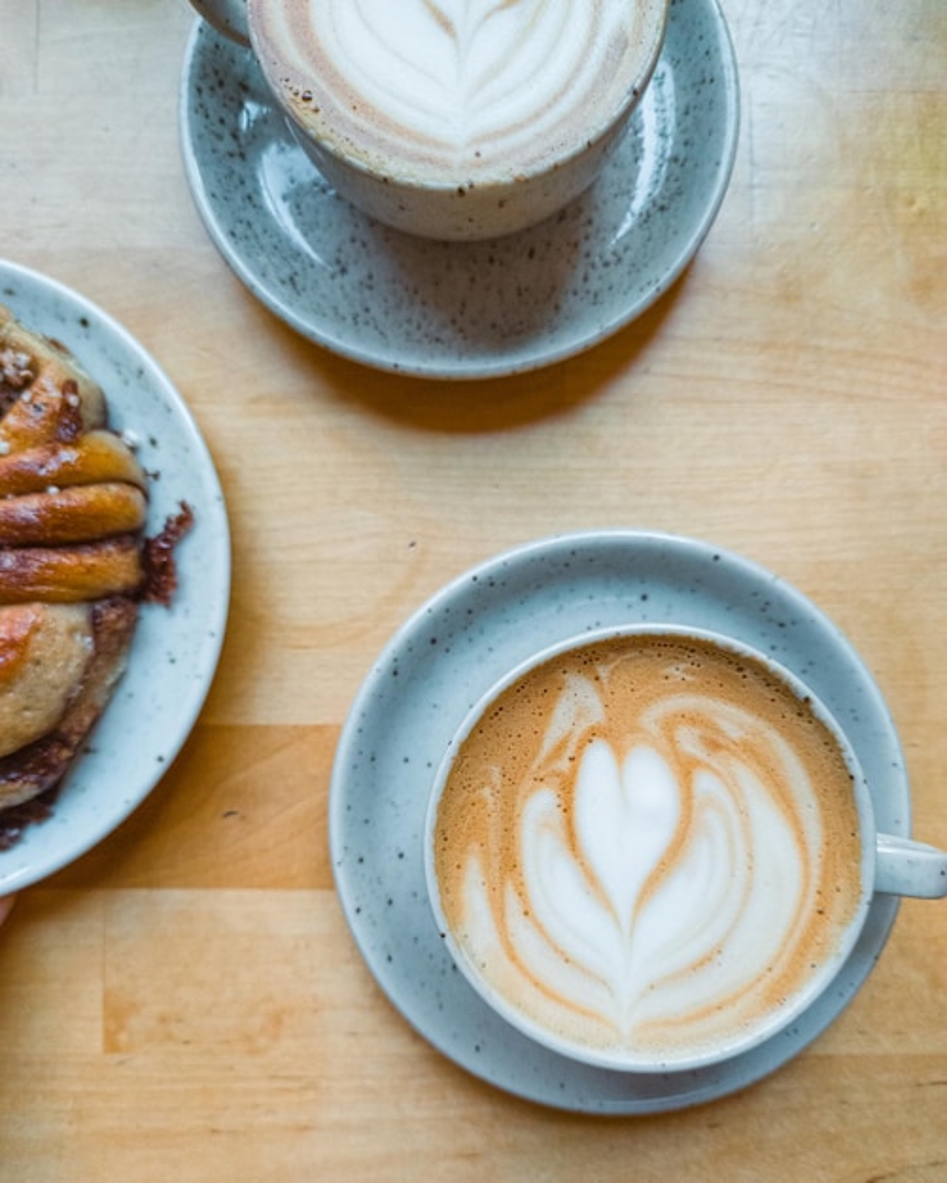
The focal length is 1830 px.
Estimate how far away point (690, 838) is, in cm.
44.0
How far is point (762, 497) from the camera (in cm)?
49.8
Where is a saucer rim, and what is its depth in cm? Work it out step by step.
Location: (579, 1074)
Edges: (573, 1108), (653, 535)
Apparent size = √((653 - 573)² + (1108 - 535)²) = 579 px
Real size ≈ 14.6 cm
Depth = focal length × real size / apparent size = 1830 × 14.6 / 579 = 46.1 cm
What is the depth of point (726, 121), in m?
0.465
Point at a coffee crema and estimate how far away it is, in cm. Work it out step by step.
Location: (649, 849)
Edges: (539, 1027), (762, 664)
Apparent size = √((762 - 539)² + (1027 - 664)²) = 426 px
Real size ≈ 10.2 cm
Depth = focal length × real size / apparent size = 1830 × 10.2 / 426 = 43.8 cm
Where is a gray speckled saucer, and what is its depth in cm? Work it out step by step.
Location: (443, 702)
Edges: (414, 1025), (709, 548)
Apparent size = √((709 - 414)² + (1025 - 548)²) = 561 px
Real size ≈ 14.2 cm
Depth = focal length × real size / apparent size = 1830 × 14.2 / 561 = 46.3 cm
